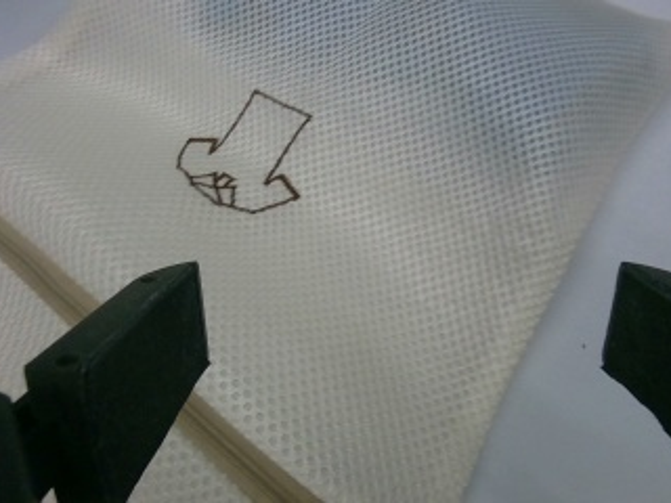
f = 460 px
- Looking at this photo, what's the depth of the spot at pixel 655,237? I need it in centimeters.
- It's about 20.5 centimeters away.
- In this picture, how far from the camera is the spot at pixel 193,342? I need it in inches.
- The depth is 3.6 inches.
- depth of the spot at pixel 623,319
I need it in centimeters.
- Looks like 8.6 centimeters.
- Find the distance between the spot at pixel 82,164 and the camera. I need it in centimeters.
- Roughly 21.5 centimeters from the viewpoint.
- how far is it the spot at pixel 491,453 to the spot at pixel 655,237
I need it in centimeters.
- approx 13.0 centimeters
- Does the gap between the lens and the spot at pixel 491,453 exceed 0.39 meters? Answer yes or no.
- no
